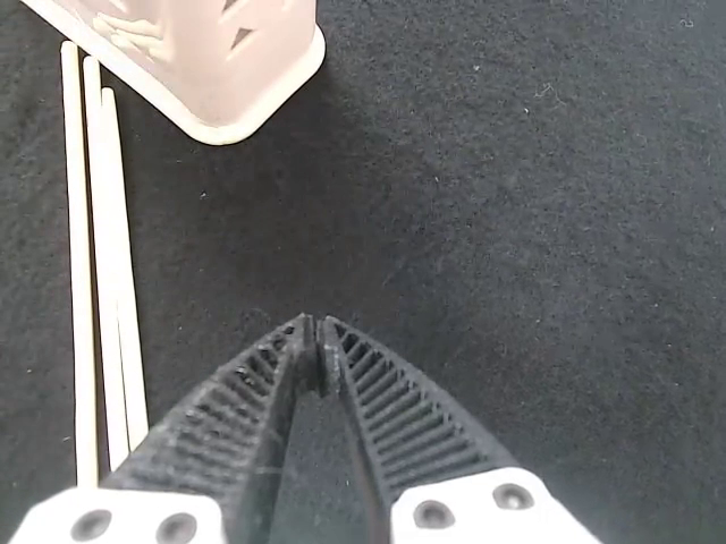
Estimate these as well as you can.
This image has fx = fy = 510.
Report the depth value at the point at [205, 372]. 0.179 m.
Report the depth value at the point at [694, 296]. 0.196 m.
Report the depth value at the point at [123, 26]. 0.164 m.
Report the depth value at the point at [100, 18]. 0.180 m.
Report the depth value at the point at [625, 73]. 0.222 m.
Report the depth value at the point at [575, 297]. 0.193 m.
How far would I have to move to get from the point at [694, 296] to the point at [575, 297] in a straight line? 0.047 m.
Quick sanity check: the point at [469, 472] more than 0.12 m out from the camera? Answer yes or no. No.
